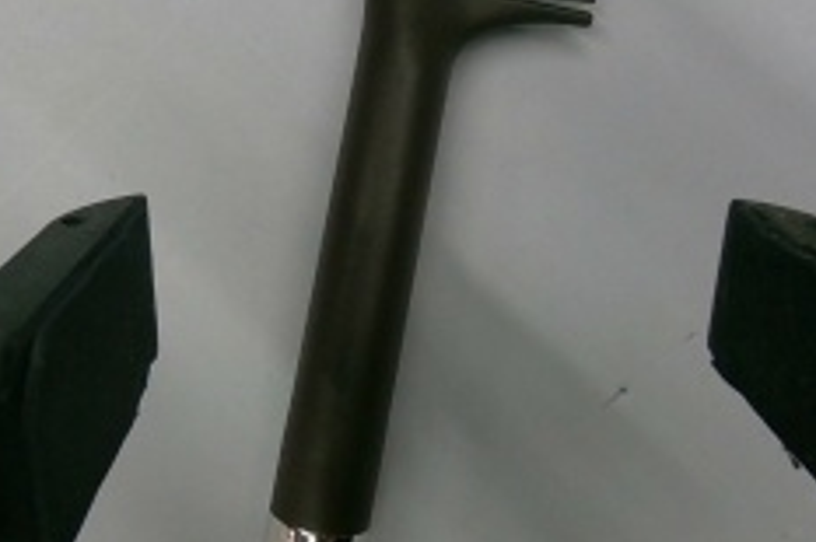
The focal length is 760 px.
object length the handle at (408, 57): 9.8 centimeters
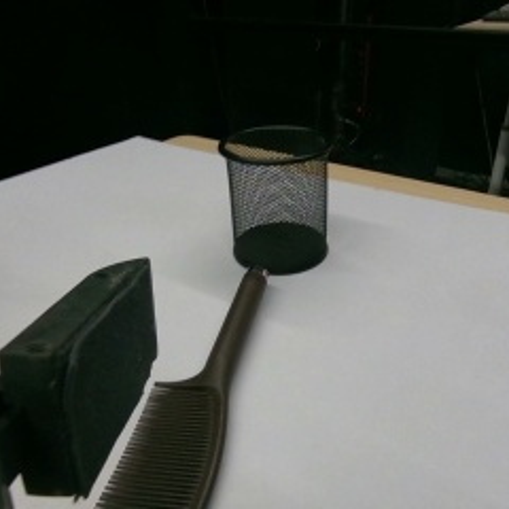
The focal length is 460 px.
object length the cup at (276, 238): 12.6 centimeters
